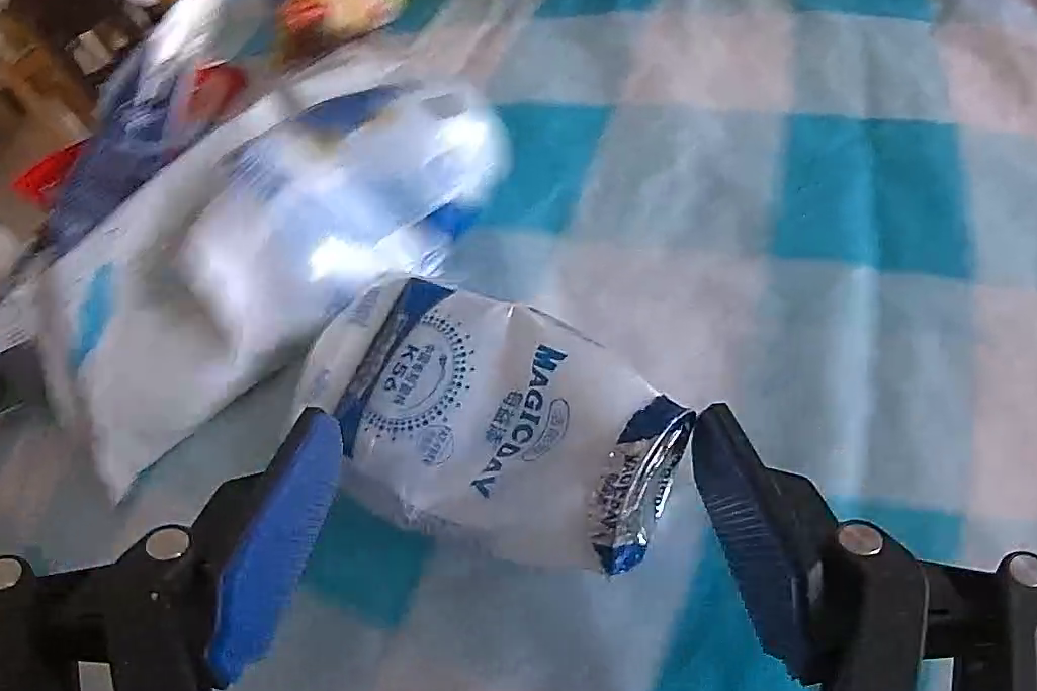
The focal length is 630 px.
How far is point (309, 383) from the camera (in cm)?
14.3
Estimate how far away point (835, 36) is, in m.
0.190
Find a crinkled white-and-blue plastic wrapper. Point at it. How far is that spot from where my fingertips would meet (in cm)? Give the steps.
Where the fingertips would meet: at (528, 430), depth ~ 12.9 cm
Crinkled white-and-blue plastic wrapper: at (487, 421), depth ~ 11.5 cm
Ahead = object depth - fingertip depth = 11.5 - 12.9 = -1.4 cm
Right of the fingertips ~ -0.8 cm
Down from the fingertips ~ -0.6 cm
Straight-line distance = sqrt(ahead**2 + right**2 + down**2) = sqrt((-1.4)**2 + (-0.8)**2 + (-0.6)**2) = 1.7 cm
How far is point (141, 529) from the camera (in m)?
0.159
